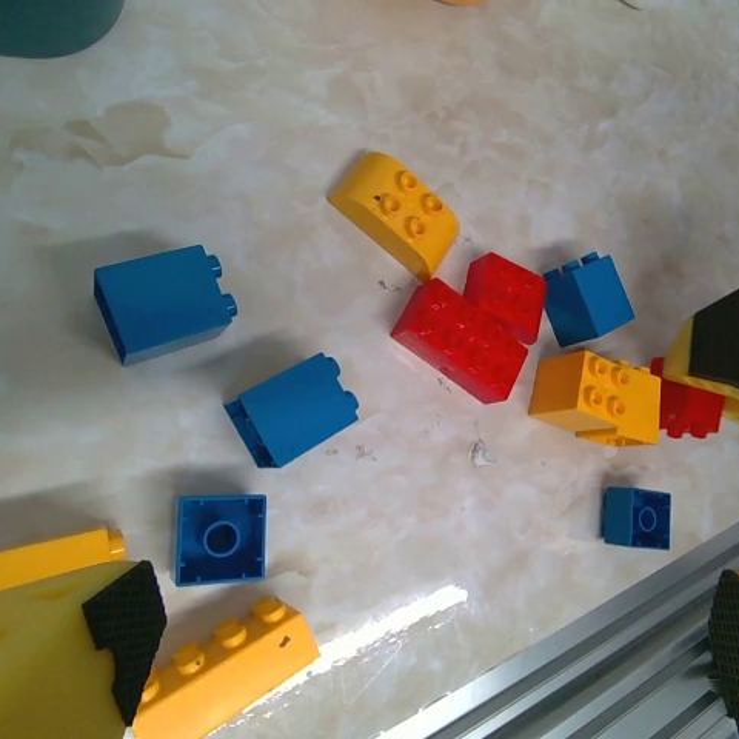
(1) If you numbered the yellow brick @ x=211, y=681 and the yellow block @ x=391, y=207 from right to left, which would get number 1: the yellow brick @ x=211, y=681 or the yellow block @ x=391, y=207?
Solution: the yellow block
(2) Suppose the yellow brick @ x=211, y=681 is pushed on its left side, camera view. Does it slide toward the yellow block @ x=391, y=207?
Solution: yes
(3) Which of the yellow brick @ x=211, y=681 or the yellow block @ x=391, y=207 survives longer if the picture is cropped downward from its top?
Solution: the yellow brick
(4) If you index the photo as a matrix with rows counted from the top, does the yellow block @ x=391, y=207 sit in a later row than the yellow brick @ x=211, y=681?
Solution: no
